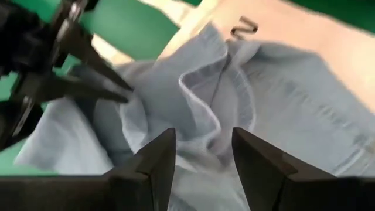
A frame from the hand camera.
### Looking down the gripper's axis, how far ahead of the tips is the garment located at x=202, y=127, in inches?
4.0

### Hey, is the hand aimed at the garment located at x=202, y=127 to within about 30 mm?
no

